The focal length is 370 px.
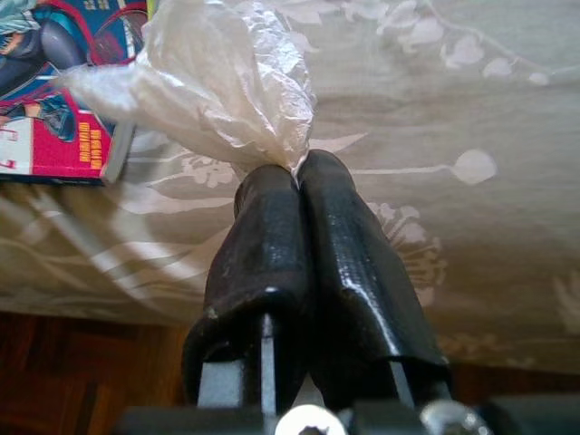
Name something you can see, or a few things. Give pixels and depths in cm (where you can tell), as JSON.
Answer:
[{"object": "thin clear plastic bag", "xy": [208, 81]}, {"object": "comic book", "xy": [55, 109], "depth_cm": 23.4}]

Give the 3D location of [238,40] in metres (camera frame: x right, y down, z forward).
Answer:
(-0.013, -0.046, 0.094)

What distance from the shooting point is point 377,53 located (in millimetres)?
235

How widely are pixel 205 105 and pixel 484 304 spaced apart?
0.667 ft

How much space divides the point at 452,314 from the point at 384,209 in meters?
0.083

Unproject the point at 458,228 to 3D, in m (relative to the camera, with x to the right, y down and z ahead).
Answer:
(0.094, 0.008, 0.204)

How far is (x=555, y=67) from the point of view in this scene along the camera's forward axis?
0.218m

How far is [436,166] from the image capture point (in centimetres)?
20.9

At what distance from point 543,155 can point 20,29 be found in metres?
0.348

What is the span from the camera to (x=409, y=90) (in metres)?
0.225

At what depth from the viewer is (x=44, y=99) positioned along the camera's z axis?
0.774ft

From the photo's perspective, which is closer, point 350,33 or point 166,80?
point 166,80

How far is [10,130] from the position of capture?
0.761ft

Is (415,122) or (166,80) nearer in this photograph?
(166,80)

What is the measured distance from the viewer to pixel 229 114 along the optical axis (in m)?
0.093

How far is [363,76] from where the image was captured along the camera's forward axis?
0.758 ft

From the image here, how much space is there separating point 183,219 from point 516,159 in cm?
19.8
